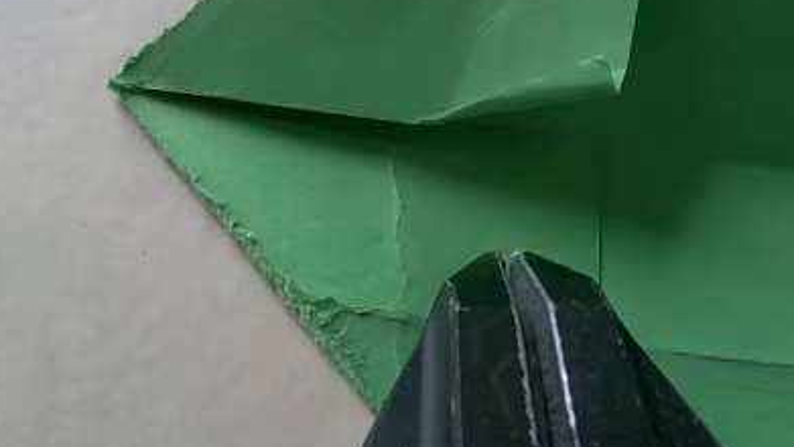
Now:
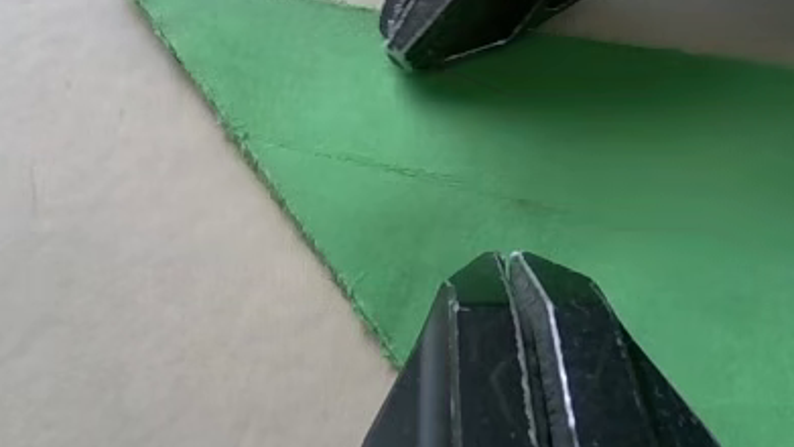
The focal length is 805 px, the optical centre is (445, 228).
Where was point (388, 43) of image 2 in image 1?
moved
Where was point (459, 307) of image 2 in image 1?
on the gripper
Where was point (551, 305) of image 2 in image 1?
on the gripper
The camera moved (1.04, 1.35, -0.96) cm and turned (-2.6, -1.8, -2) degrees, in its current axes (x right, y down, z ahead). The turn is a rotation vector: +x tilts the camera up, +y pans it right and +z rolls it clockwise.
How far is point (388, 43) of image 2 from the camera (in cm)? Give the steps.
In image 1: it moved, so can't triangulate
Depth ≈ 11.7 cm
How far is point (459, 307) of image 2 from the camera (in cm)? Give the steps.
In image 1: it moves with the camera, so can't triangulate
Depth ≈ 8.4 cm
